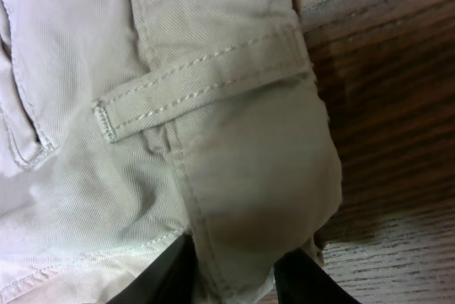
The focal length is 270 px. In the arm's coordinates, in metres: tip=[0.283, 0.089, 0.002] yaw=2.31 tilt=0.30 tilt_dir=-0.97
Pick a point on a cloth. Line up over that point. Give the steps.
Cloth: pixel (148, 134)
Where the gripper would land: (232, 251)
Error right in the image ≈ -0.032 m
Error up in the image ≈ 0.037 m
Image right, in the arm's axes = (cos(yaw), sin(yaw)) = (cos(2.31), sin(2.31)) = (-0.674, 0.739)
Image up, in the arm's axes = (-sin(yaw), cos(yaw)) = (-0.739, -0.674)
Move = error right × image right + error up × image up = -0.032 × (-0.674, 0.739) + 0.037 × (-0.739, -0.674) = (-0.006, -0.049) m
New position = tip + move = (0.283, 0.089) + (-0.006, -0.049) = (0.277, 0.040) m
Length of the move = √((-0.006)² + (-0.049)²) = 0.049 m
Lined up to begin with (within 0.02 m)? 0.049 ≥ 0.02, so no
